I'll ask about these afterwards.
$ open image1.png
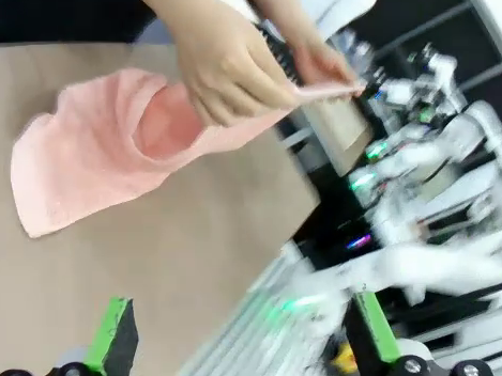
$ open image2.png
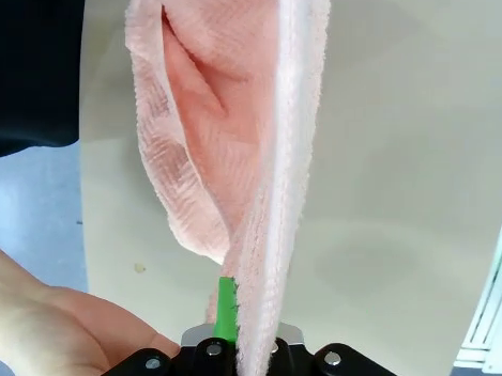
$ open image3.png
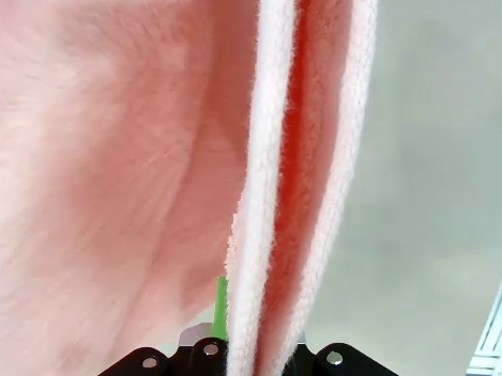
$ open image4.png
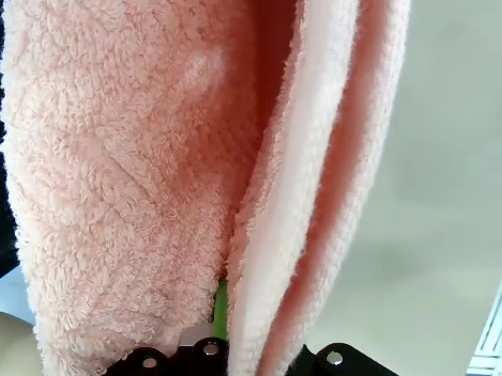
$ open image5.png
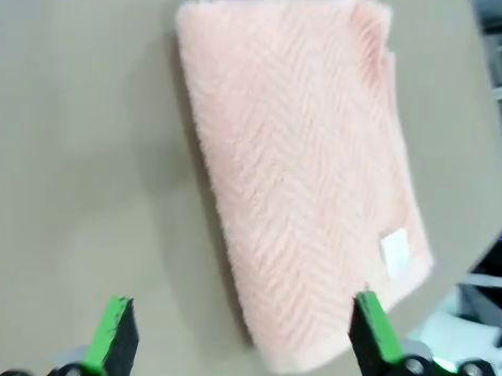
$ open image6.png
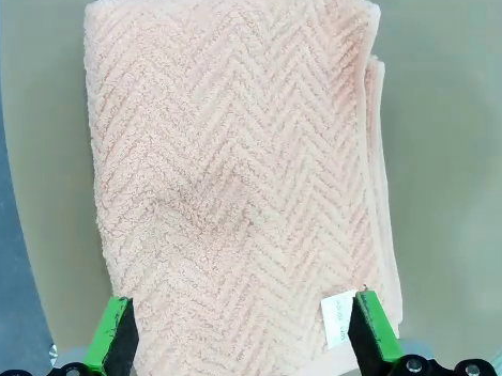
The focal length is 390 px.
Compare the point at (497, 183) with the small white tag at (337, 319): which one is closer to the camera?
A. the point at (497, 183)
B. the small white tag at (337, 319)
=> B.
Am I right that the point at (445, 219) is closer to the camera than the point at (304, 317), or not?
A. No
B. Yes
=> A.
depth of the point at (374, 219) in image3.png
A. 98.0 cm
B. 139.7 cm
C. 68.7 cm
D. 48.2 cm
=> D.
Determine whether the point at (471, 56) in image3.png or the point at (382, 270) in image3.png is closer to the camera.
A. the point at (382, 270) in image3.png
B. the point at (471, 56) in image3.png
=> B.
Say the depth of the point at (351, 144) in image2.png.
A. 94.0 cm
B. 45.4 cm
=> B.
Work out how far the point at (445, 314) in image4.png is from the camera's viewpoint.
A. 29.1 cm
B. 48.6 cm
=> B.
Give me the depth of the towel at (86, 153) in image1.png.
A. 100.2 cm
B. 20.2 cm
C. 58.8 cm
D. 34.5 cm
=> C.
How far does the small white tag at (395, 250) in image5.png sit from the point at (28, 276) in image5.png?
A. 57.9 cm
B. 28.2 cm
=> B.
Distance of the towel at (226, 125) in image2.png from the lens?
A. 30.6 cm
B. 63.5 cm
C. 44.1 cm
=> C.
